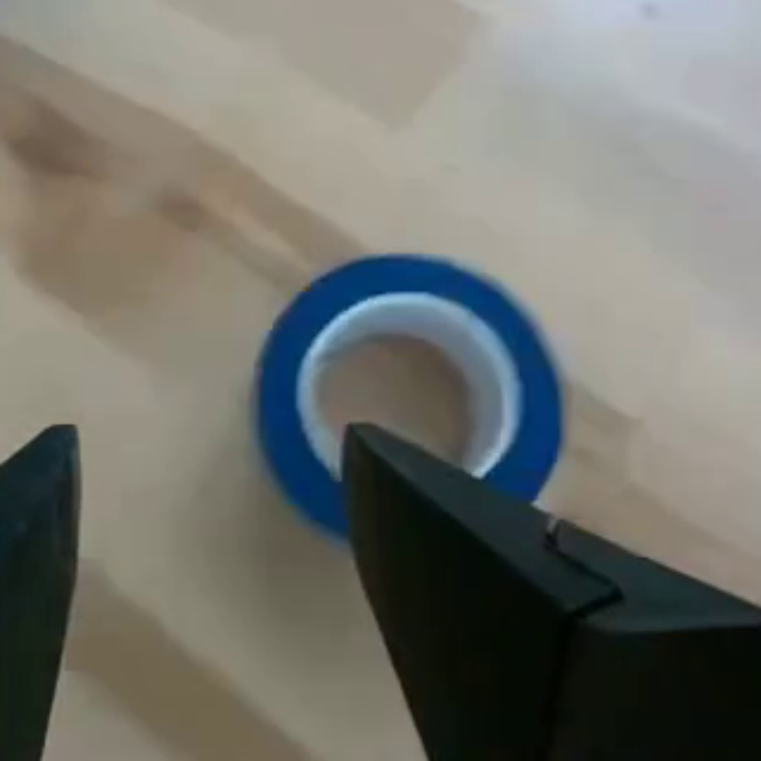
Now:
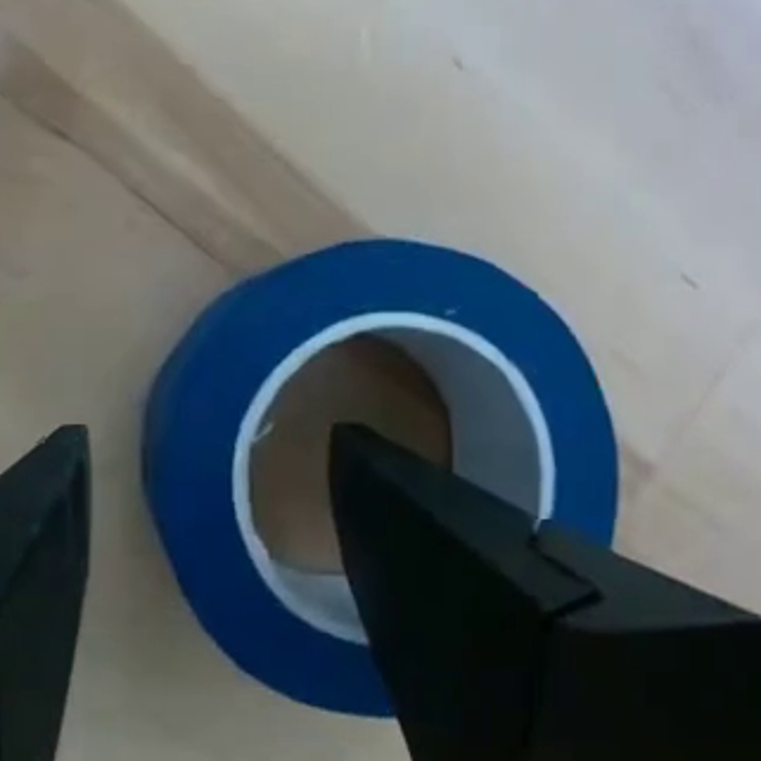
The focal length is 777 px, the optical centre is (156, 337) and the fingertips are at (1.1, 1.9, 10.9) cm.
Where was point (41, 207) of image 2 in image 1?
[185, 272]
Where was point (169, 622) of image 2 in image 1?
[275, 525]
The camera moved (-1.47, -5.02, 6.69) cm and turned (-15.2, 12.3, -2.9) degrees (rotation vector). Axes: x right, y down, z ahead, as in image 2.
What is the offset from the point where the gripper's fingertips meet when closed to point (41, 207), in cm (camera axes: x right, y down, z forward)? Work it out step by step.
Match in image 1: (185, 272)
Lens distortion: small
With the camera's turn undone = (185, 272) rotated by (15.2, -12.3, 2.9) degrees = (21, 48)
Disparity in y = 48 - 207 = -159 px
Pixels from centre = 48 - 337 = -289 px
Depth = (focal length * move down - pixels from centre * move ahead) / disparity = (777 * (-5.02) - (-289) * 6.69) / (-159) = (-3900.54 - (-1933.41)) / (-159) = -1967.13 / (-159) = 12.4 cm
Right of the camera = (x - centre x) * depth / focal length = (41 - 156) * 12.4 / 777 = -1.8 cm
Down from the camera = (y - centre y) * depth / focal length = (207 - 337) * 12.4 / 777 = -2.1 cm
From the fingertips = (right, down, depth) - fingertips = (-1.8, -2.1, 12.4) - (1.1, 1.9, 10.9) = (-2.9, -4.0, 1.5) cm
Between the fingers? no
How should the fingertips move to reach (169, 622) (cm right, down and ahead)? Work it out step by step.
Match in image 1: (275, 525)
Lens distortion: small
With the camera's turn undone = (275, 525) rotated by (15.2, -12.3, 2.9) degrees = (101, 315)
Disparity in y = 315 - 622 = -307 px
Pixels from centre = 315 - 337 = -22 px
Depth = (focal length * move down - pixels from centre * move ahead) / disparity = (777 * (-5.02) - (-22) * 6.69) / (-307) = (-3900.54 - (-147.18)) / (-307) = -3753.36 / (-307) = 12.2 cm
Right of the camera = (x - centre x) * depth / focal length = (169 - 156) * 12.2 / 777 = 0.2 cm
Down from the camera = (y - centre y) * depth / focal length = (622 - 337) * 12.2 / 777 = 4.5 cm
From the fingertips = (right, down, depth) - fingertips = (0.2, 4.5, 12.2) - (1.1, 1.9, 10.9) = (-0.9, 2.6, 1.3) cm
Between the fingers? no
